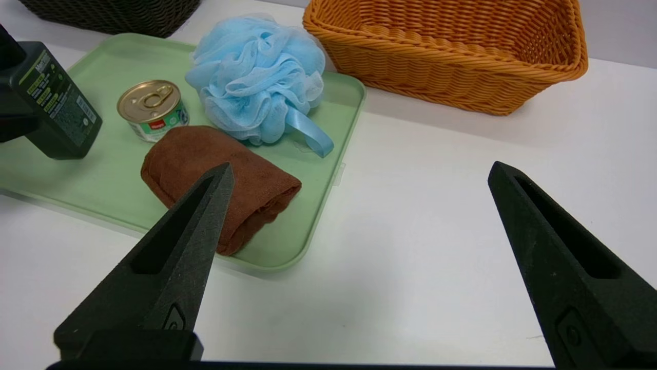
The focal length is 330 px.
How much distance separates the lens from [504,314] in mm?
266

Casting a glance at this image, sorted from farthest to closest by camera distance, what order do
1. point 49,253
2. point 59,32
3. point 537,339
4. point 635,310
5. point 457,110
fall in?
point 59,32
point 457,110
point 49,253
point 537,339
point 635,310

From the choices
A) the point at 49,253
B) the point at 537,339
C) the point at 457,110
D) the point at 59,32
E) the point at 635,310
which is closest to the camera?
the point at 635,310

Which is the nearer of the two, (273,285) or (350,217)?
(273,285)

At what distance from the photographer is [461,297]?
0.274 m

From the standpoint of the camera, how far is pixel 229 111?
0.993 ft

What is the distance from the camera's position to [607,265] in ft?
0.244

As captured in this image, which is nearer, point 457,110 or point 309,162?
point 309,162

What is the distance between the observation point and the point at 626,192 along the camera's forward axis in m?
0.333

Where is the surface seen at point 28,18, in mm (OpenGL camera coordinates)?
(-465, 259, -508)

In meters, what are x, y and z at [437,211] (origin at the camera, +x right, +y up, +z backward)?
(0.102, -0.023, -0.320)

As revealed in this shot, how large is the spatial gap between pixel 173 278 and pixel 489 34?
50.5 centimetres

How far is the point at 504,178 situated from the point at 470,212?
23.2cm

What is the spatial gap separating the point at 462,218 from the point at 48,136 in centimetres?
40.6

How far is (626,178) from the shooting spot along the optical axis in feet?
1.127

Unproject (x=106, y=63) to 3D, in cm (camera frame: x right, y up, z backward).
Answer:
(-30.3, 16.7, -44.4)

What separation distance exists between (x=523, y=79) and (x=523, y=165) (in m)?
0.090

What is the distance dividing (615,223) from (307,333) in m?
0.304

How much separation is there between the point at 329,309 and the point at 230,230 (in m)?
0.101

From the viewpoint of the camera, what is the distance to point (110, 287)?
0.223ft

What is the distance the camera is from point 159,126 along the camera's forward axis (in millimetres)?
348

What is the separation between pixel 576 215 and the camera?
319mm

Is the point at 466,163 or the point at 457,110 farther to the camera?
the point at 457,110
